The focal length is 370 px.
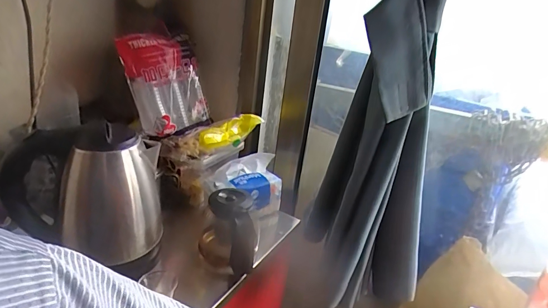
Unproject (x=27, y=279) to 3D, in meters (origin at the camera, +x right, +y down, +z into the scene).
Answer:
(-0.139, 0.071, 0.205)

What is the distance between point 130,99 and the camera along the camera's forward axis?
737 millimetres

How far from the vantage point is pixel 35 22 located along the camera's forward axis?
23.26 inches

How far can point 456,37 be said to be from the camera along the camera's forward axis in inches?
26.86

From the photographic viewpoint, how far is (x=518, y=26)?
2.322 ft

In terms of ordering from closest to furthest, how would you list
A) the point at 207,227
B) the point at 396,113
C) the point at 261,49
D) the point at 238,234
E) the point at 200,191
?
1. the point at 396,113
2. the point at 238,234
3. the point at 207,227
4. the point at 200,191
5. the point at 261,49

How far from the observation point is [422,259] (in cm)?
85.3

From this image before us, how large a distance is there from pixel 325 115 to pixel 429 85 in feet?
1.718

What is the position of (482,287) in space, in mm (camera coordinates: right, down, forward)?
(463, 296, 809)

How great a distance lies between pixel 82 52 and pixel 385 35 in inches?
23.04

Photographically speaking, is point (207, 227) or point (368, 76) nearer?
point (368, 76)

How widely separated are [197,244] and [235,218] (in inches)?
4.68

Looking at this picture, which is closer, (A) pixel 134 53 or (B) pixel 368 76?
(B) pixel 368 76

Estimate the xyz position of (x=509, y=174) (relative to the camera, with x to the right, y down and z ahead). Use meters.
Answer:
(0.521, 0.046, 0.807)

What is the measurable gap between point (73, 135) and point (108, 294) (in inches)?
13.56

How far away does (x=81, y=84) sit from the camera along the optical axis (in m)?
0.750

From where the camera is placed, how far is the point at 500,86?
0.872 metres

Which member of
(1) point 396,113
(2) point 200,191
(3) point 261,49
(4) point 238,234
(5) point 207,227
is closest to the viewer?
(1) point 396,113

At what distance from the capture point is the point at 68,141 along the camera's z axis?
1.698 ft

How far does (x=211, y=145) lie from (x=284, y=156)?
255mm

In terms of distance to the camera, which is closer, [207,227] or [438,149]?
[207,227]

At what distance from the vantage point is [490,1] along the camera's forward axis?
1.996 ft

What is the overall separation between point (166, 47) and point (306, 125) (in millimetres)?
372
